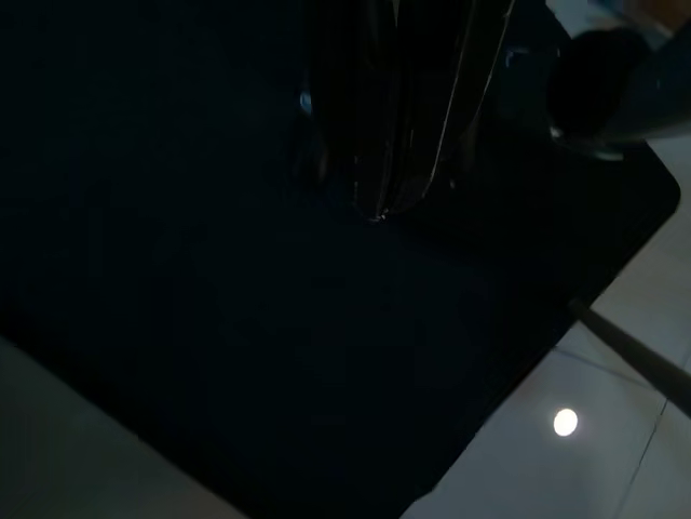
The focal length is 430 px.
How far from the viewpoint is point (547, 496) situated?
875mm

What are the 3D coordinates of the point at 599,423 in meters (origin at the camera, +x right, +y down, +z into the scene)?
(0.515, 0.318, 0.873)

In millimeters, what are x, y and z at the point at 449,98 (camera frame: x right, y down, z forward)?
(16, -27, 68)

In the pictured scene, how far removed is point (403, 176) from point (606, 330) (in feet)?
2.447

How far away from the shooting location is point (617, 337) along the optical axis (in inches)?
26.21

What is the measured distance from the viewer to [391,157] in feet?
0.257

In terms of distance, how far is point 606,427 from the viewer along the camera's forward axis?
87.7cm

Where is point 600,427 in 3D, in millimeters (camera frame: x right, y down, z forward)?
(518, 328, 874)

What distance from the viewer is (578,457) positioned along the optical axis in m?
0.875

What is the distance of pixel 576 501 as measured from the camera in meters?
0.889

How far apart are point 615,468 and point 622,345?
1.368ft

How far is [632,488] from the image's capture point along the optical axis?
2.977 ft

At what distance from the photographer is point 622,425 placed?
0.882 meters

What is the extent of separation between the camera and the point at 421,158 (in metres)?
0.079

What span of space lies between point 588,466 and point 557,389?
19.2cm
